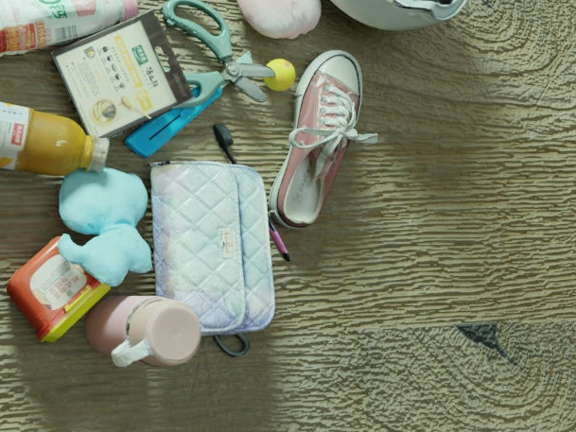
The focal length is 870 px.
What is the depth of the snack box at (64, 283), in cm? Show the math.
Edge pixels: (39, 339), (100, 281)
Real size across the line of sight ~ 8.8 cm
Apparent size = sqrt((100 - 39)**2 + (339 - 281)**2) = 84 px
Depth = focal length * real size / apparent size = 870 * 8.8 / 84 = 91.1 cm
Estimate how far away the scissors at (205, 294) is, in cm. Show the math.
Edge pixels: (230, 227), (230, 355)
Real size across the line of sight ~ 14.8 cm
Apparent size = 355 - 227 = 128 px
Depth = focal length * real size / apparent size = 870 * 14.8 / 128 = 100.6 cm
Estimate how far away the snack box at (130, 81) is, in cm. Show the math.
Edge pixels: (71, 100), (174, 54)
Real size across the line of sight ~ 12.7 cm
Apparent size = sqrt((174 - 71)**2 + (100 - 54)**2) = 113 px
Depth = focal length * real size / apparent size = 870 * 12.7 / 113 = 97.8 cm
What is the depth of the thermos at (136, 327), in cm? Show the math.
Edge pixels: (84, 329), (201, 329)
Real size across the line of sight ~ 11.6 cm
Apparent size = 201 - 84 = 117 px
Depth = focal length * real size / apparent size = 870 * 11.6 / 117 = 86.3 cm
